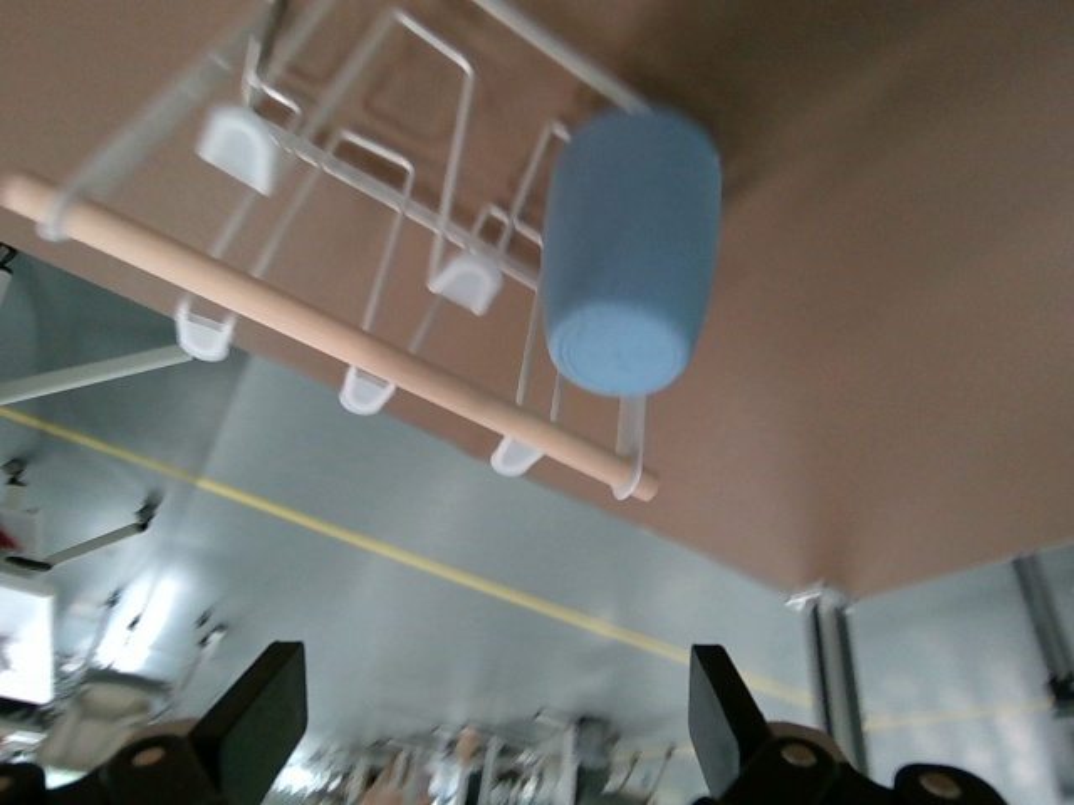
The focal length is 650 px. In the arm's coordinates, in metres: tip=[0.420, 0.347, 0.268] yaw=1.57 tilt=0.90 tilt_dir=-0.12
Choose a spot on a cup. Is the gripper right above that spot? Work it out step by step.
Cup: at (630, 250)
Spot straight below the gripper: (582, 141)
Offset right in the image ≈ 0.024 m
Offset up in the image ≈ -0.001 m
Image right, in the arm's axes = (cos(yaw), sin(yaw)) = (cos(1.57), sin(1.57)) = (0.001, 1.000)
Image up, in the arm's axes = (-sin(yaw), cos(yaw)) = (-1.000, 0.001)
Move = offset right × image right + offset up × image up = 0.024 × (0.001, 1.000) + (-0.001) × (-1.000, 0.001) = (0.001, 0.024) m
Goal = tip + move = (0.420, 0.347) + (0.001, 0.024) = (0.421, 0.371) m
Length of the move = √(0.001² + 0.024²) = 0.024 m
Lined up (within 0.02 m)? 0.024 ≥ 0.02, so no
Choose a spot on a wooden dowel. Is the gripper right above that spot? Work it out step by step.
Wooden dowel: at (319, 319)
Spot straight below the gripper: (582, 141)
Offset right in the image ≈ -0.083 m
Offset up in the image ≈ 0.000 m
Image right, in the arm's axes = (cos(yaw), sin(yaw)) = (cos(1.57), sin(1.57)) = (0.001, 1.000)
Image up, in the arm's axes = (-sin(yaw), cos(yaw)) = (-1.000, 0.001)
Move = offset right × image right + offset up × image up = -0.083 × (0.001, 1.000) + 0.000 × (-1.000, 0.001) = (0.000, -0.083) m
Goal = tip + move = (0.420, 0.347) + (0.000, -0.083) = (0.420, 0.264) m
Length of the move = √(0.000² + (-0.083)²) = 0.083 m
Lined up (within 0.02 m)? 0.083 ≥ 0.02, so no
